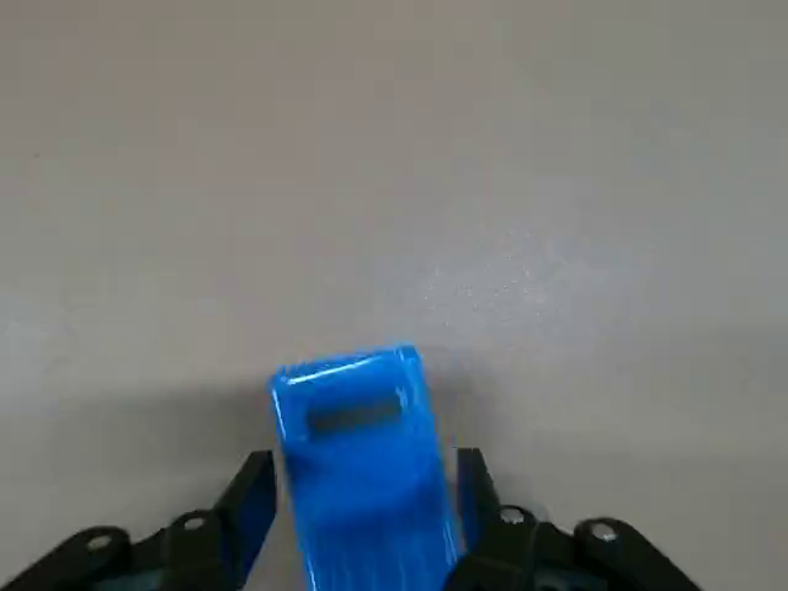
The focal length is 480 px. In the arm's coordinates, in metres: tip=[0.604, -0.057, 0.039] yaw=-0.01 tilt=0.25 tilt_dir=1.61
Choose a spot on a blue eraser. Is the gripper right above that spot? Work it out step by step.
Blue eraser: at (362, 457)
Going straight down, the gripper lands at: (369, 464)
Gap right in the image ≈ -0.002 m
Gap up in the image ≈ 0.004 m
Image right, in the arm's axes = (cos(yaw), sin(yaw)) = (cos(-0.01), sin(-0.01)) = (1.000, -0.010)
Image up, in the arm's axes = (-sin(yaw), cos(yaw)) = (0.010, 1.000)
Move = gap right * image right + gap up * image up = -0.002 * (1.000, -0.010) + 0.004 * (0.010, 1.000) = (-0.002, 0.004) m
Goal = tip + move = (0.604, -0.057) + (-0.002, 0.004) = (0.602, -0.053) m
Length of the move = sqrt((-0.002)^2 + 0.004^2) = 0.004 m
Lined up (within 0.02 m)? 0.004 < 0.02, so yes
